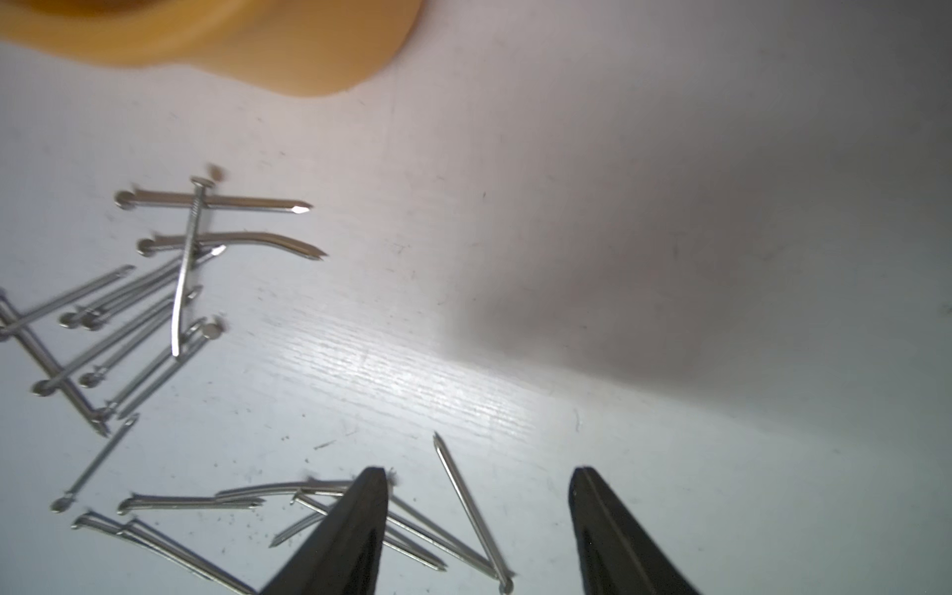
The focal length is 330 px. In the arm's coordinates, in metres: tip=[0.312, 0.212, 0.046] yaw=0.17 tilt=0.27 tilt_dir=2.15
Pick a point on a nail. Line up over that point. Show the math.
Nail: pixel (461, 488)
Spot straight below the gripper: (489, 407)
Offset right in the picture ≈ -0.013 m
Offset up in the picture ≈ -0.037 m
Picture right, in the arm's axes = (cos(yaw), sin(yaw)) = (cos(0.17), sin(0.17)) = (0.986, 0.169)
Picture up, in the arm's axes = (-sin(yaw), cos(yaw)) = (-0.169, 0.986)
Move = offset right × picture right + offset up × picture up = -0.013 × (0.986, 0.169) + (-0.037) × (-0.169, 0.986) = (-0.007, -0.039) m
New position = tip + move = (0.312, 0.212) + (-0.007, -0.039) = (0.305, 0.173) m
Distance to move = √((-0.007)² + (-0.039)²) = 0.040 m
Already lined up (within 0.02 m)? 0.040 ≥ 0.02, so no
